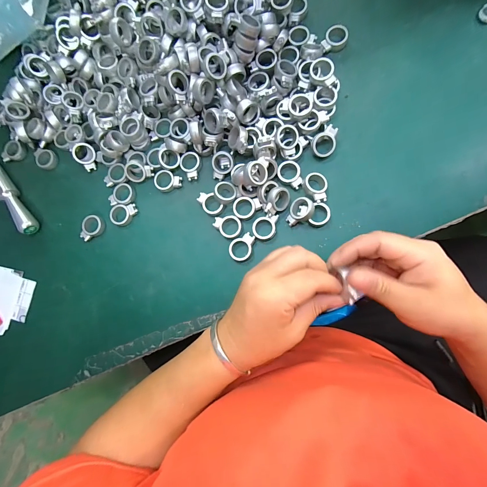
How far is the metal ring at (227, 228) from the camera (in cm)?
30.5
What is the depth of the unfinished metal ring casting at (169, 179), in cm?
32.3
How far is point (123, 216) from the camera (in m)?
0.322
